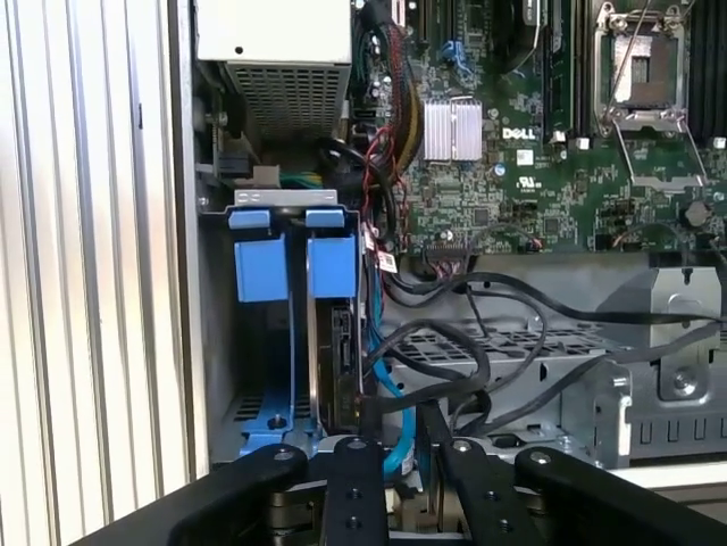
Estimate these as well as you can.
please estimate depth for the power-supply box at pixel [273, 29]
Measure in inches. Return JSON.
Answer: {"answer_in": 7.1}
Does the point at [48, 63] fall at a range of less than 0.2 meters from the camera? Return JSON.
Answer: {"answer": false}
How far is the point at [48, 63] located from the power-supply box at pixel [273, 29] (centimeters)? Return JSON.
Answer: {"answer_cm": 24.3}
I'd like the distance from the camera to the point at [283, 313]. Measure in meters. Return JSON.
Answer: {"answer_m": 0.337}
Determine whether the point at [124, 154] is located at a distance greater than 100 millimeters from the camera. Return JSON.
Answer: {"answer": true}
